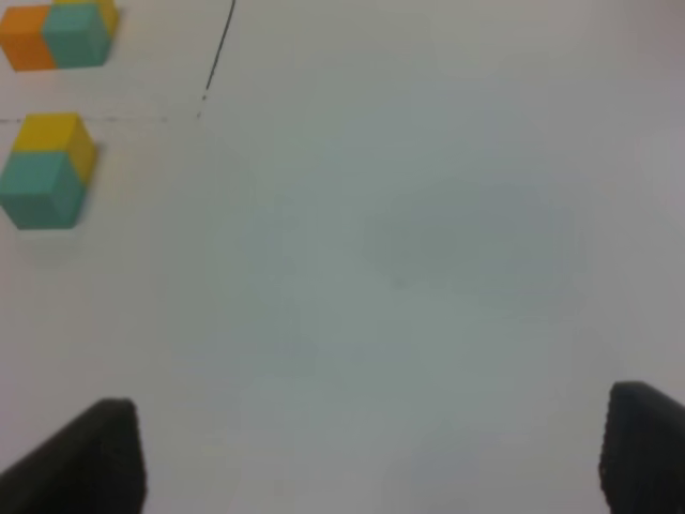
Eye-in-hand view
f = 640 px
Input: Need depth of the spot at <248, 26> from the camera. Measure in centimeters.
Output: 56.6 centimeters
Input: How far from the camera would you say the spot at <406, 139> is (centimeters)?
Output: 46.7 centimeters
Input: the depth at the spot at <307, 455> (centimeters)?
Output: 32.8 centimeters
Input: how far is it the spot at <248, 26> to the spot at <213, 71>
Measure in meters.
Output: 0.066 meters
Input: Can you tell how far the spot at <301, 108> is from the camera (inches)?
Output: 19.5 inches
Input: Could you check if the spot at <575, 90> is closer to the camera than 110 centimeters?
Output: yes
